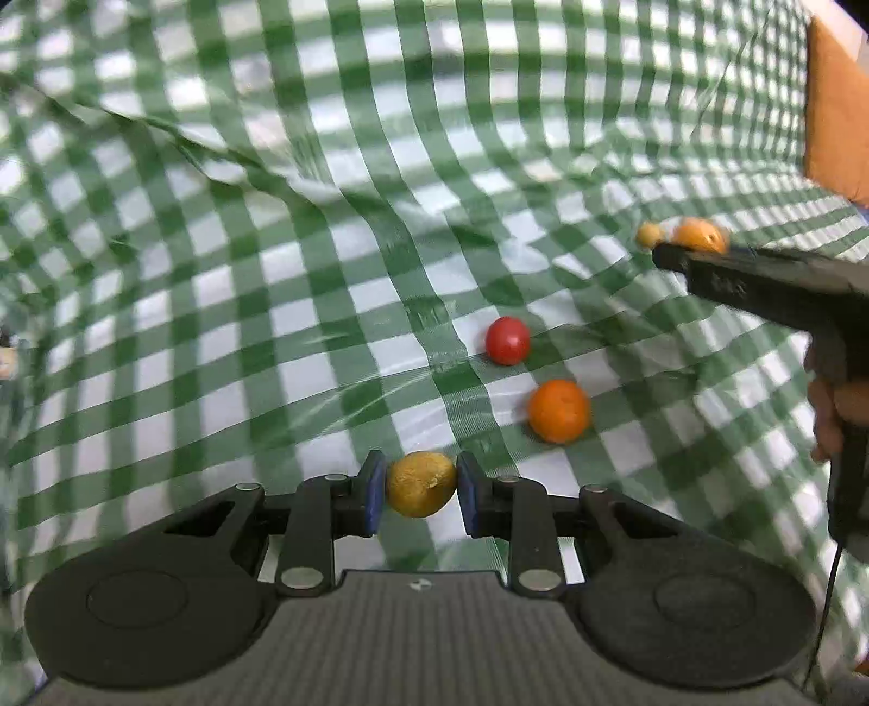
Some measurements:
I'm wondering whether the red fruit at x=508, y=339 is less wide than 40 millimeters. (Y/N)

Y

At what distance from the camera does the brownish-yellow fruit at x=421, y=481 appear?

~127 millimeters

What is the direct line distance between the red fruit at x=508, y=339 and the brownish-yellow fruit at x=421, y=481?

~147 millimeters

